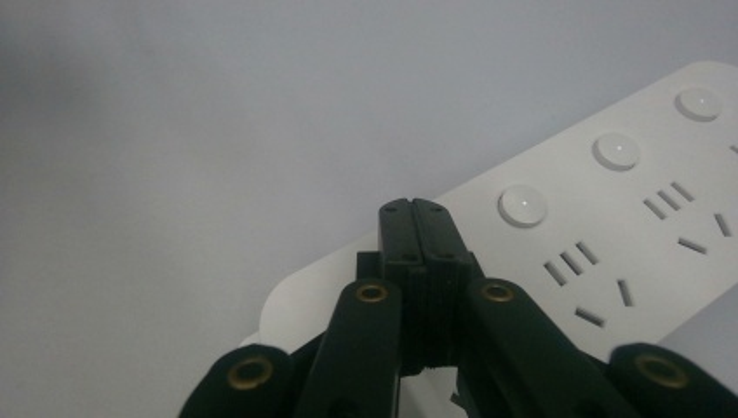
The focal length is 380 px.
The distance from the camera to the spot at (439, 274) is 71 millimeters.
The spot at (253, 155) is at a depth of 173 millimeters.
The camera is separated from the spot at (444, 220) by 88 millimeters.
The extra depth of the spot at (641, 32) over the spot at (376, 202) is 53 millimeters.
